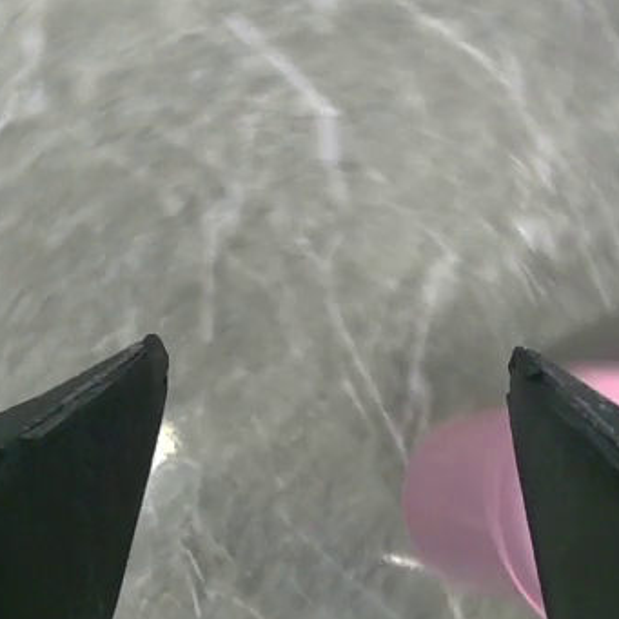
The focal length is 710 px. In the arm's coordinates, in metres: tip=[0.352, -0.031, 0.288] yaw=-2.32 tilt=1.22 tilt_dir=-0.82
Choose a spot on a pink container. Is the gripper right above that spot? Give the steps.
Pink container: at (465, 514)
Where the gripper would land: (257, 462)
Error right in the image ≈ 0.089 m
Error up in the image ≈ -0.027 m
Image right, in the arm's axes = (cos(yaw), sin(yaw)) = (cos(-2.32), sin(-2.32)) = (-0.681, -0.732)
Image up, in the arm's axes = (-sin(yaw), cos(yaw)) = (0.732, -0.681)
Move = error right * image right + error up * image up = 0.089 * (-0.681, -0.732) + (-0.027) * (0.732, -0.681) = (-0.080, -0.047) m
New position = tip + move = (0.352, -0.031) + (-0.080, -0.047) = (0.272, -0.078) m
Length of the move = sqrt((-0.080)^2 + (-0.047)^2) = 0.093 m
Lined up (within 0.02 m)? 0.093 >= 0.02, so no
